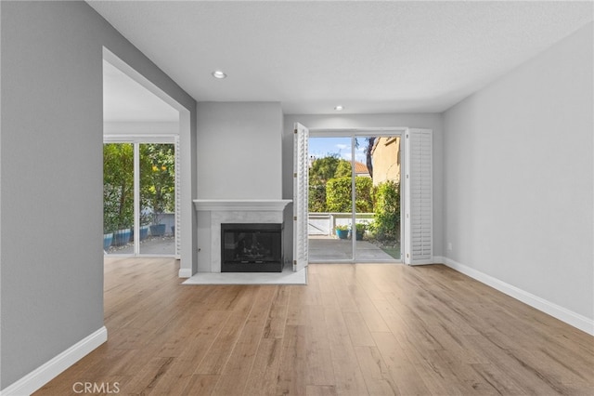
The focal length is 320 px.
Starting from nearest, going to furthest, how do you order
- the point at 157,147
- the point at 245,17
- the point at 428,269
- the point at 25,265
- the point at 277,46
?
1. the point at 25,265
2. the point at 245,17
3. the point at 277,46
4. the point at 428,269
5. the point at 157,147

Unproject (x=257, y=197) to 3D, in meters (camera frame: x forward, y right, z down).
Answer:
(4.78, -0.60, -0.01)

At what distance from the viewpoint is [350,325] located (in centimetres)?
281

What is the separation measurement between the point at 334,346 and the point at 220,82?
3.24 m

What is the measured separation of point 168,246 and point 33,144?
4.77 metres

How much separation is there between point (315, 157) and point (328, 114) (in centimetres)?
77

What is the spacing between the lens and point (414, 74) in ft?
12.2

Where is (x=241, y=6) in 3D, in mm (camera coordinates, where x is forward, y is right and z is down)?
(2373, -416, -1435)

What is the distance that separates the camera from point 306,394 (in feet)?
5.95

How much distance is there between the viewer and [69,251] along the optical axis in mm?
2121

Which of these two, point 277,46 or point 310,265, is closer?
point 277,46

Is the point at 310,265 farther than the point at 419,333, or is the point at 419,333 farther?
the point at 310,265

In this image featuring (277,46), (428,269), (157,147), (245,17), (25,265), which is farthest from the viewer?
(157,147)

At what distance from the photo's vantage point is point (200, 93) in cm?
437

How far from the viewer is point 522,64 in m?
3.44

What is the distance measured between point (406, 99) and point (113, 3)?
377 cm

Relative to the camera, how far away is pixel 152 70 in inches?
133

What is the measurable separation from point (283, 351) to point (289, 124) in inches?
158

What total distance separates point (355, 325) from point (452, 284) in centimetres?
200

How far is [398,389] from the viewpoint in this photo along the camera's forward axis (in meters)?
1.87

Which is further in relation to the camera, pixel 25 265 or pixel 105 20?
pixel 105 20

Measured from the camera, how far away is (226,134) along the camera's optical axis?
4773 mm

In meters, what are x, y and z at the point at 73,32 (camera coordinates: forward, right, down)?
(2.19, -1.55, -1.15)
